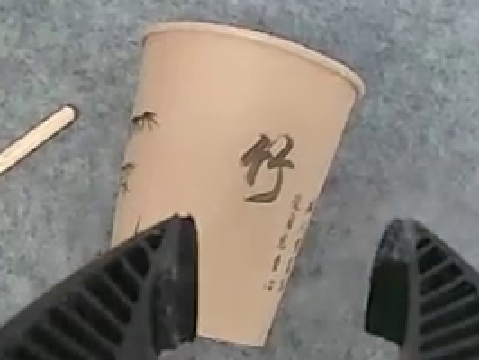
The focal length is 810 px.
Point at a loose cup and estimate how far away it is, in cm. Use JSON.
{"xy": [236, 175], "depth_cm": 23.7}
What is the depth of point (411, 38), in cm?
34.1
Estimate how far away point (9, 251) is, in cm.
26.6
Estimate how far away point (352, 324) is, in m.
0.30
